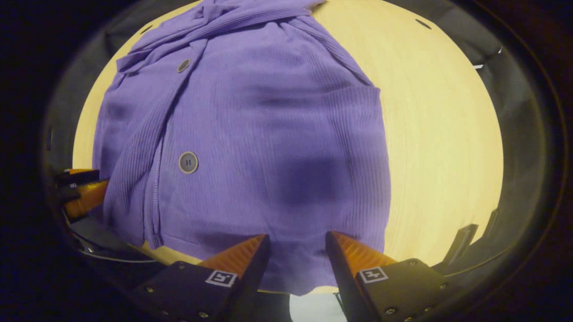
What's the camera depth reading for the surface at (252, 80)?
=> 138 millimeters
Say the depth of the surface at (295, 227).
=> 131 millimeters
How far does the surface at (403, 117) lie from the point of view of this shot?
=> 141 millimeters
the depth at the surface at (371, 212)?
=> 125 millimeters
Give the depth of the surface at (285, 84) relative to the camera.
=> 136 millimeters
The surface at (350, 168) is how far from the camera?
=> 129 millimeters
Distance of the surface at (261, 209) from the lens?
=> 132 millimeters
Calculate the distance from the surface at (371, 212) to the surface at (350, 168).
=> 49 millimeters
